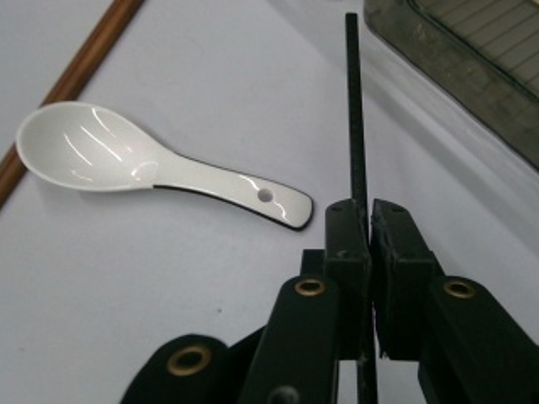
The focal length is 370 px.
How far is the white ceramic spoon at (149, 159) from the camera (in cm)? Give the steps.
Real size ≈ 12.4 cm
Opposite edges: (18, 133), (295, 189)
Size in pixels = sqrt((295 - 18)^2 + (189 - 133)^2) = 283 px
Distance = focal length * real size / size in pixels = 370 * 12.4 / 283 = 16.2 cm
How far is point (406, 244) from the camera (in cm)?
7.8
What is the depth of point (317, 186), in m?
0.164
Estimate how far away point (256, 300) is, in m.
0.144
